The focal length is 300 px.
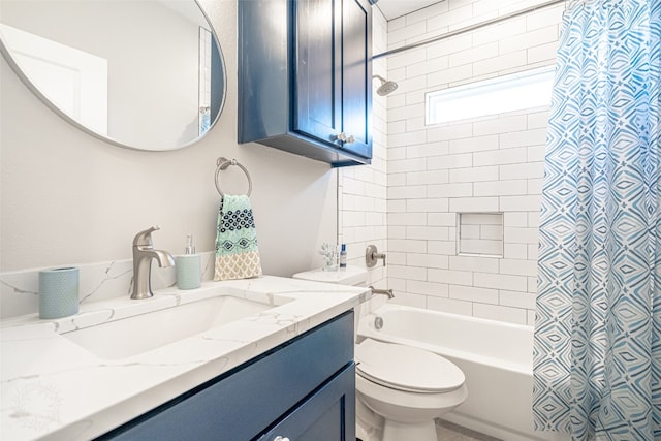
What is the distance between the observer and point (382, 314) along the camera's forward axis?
2148 millimetres

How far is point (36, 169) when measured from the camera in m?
0.69

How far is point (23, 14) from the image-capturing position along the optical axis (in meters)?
0.69

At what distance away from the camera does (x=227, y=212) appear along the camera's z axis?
1.05 m

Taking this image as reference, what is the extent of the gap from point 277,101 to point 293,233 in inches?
24.7

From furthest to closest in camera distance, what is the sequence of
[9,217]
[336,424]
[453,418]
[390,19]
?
1. [390,19]
2. [453,418]
3. [336,424]
4. [9,217]

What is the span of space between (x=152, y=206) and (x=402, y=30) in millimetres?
2368

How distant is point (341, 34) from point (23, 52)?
107 cm

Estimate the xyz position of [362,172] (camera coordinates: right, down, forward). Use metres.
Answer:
(0.22, -0.33, 2.12)

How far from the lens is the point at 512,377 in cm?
145

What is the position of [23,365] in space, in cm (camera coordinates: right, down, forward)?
(-44, 21, 43)

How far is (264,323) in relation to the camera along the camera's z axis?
612mm

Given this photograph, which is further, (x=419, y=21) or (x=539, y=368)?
(x=419, y=21)

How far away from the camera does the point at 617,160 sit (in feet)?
3.98

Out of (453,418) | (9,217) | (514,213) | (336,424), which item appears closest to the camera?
(9,217)

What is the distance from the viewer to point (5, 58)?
653 millimetres

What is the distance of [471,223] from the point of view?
217 cm

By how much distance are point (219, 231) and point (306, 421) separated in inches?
25.6

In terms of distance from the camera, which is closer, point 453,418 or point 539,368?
point 539,368

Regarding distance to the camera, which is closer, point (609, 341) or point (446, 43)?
point (609, 341)

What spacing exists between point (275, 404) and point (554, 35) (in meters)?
2.49

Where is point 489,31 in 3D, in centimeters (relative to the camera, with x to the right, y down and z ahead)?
(109, -130, 207)

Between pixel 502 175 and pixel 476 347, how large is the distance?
117 centimetres
